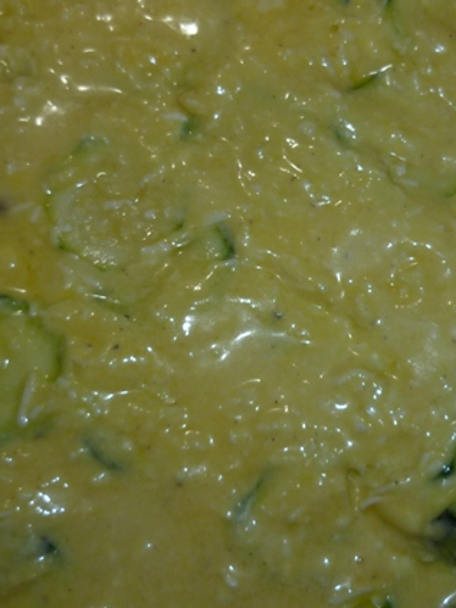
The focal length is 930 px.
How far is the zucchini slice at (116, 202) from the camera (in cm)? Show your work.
Edge pixels: (45, 202), (187, 202)
True span ≈ 4.6 cm
Span in pixels = 187 − 45 = 142 px
Distance from the camera = focal length × true span ÷ span in pixels = 930 × 4.6 ÷ 142 = 30.1 cm
